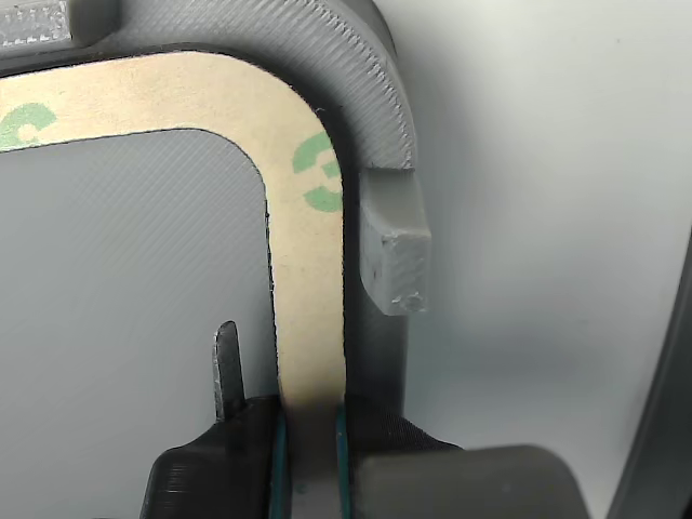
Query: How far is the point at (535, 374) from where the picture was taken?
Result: 195 mm or so.
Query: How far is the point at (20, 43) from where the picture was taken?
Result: 81 mm or so.
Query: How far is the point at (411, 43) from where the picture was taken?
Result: 150 mm or so.
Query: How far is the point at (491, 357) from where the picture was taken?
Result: 191 mm or so.
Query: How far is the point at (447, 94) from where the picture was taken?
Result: 156 mm or so.
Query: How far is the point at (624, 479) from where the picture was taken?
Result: 219 mm or so.
